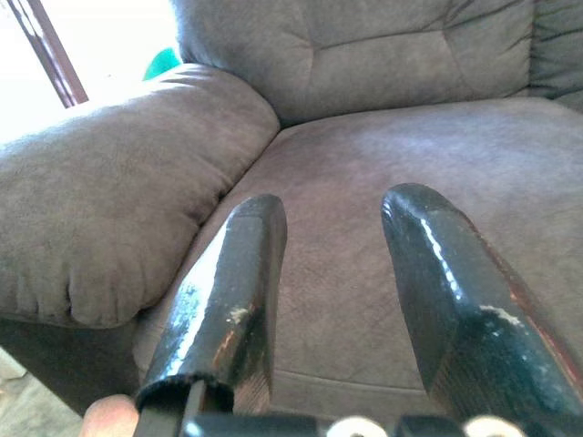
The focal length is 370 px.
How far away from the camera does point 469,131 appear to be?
443 millimetres

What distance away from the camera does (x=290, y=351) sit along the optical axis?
29.2 centimetres

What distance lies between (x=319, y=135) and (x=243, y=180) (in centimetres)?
14.7

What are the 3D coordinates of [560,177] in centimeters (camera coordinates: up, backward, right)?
(2.8, -33.2, 25.1)

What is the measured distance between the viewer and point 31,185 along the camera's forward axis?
307 millimetres

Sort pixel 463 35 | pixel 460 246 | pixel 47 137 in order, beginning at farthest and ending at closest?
pixel 463 35 → pixel 47 137 → pixel 460 246

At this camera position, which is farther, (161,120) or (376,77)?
(376,77)

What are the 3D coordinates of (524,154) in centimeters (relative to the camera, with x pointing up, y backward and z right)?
(5.7, -37.5, 24.5)

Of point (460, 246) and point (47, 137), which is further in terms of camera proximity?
point (47, 137)

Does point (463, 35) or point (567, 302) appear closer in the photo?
point (567, 302)

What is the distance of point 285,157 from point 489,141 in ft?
0.822

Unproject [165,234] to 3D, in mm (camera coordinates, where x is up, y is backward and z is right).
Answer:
(-24, -346, -118)

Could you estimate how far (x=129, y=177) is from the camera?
35.3 centimetres

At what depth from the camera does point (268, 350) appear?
0.066m

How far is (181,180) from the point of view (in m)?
0.395

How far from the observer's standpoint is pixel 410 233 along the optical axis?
0.079 meters

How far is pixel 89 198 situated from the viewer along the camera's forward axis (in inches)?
12.45

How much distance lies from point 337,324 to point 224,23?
58.1 cm

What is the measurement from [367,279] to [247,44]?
1.690 feet

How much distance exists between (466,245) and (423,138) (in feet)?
1.366

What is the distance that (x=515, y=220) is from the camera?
302mm

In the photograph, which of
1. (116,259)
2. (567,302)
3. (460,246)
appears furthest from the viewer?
(116,259)

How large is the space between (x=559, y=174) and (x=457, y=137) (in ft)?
0.406
